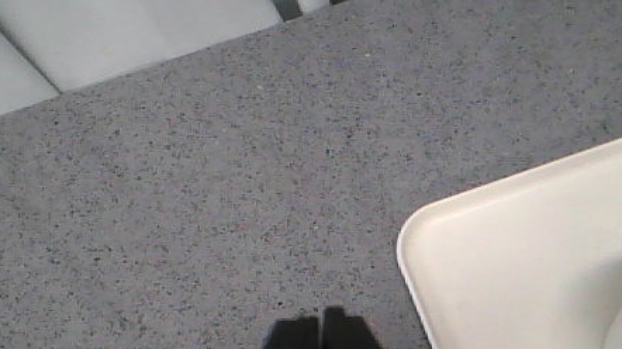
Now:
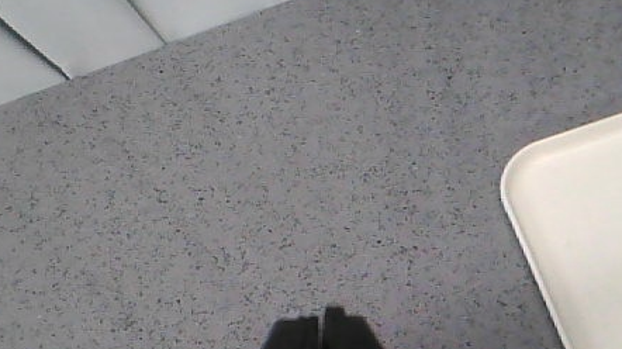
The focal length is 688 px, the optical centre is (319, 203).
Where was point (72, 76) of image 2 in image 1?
out of view
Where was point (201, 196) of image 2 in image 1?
[97, 256]
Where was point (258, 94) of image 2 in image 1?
[158, 149]
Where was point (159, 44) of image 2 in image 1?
[54, 94]
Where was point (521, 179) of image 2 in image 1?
[416, 241]
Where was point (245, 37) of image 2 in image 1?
[145, 89]
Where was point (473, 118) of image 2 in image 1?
[371, 178]
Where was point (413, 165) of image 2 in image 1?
[313, 224]
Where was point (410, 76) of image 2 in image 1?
[310, 134]
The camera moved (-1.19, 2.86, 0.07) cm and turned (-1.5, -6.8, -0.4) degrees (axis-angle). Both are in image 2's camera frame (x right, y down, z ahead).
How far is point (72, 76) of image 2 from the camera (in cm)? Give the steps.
Same point in image 1: out of view, so can't triangulate
Depth by eye: about 59.1 cm
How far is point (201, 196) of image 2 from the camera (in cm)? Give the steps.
Same point in image 1: (97, 256)
Lens distortion: small
With the camera's turn undone = (97, 256) rotated by (1.5, 6.8, 0.4) degrees = (184, 235)
Shift in y = 235 - 196 = 39 px
Pixels from centre = 235 - 203 = 32 px
Depth = (focal length * move down - pixels from centre * move ahead) / shift = (688 * 2.86 - 32 * 0.07) / 39 = (1967.68 - 2.24) / 39 = 1965.44 / 39 = 50.4 cm
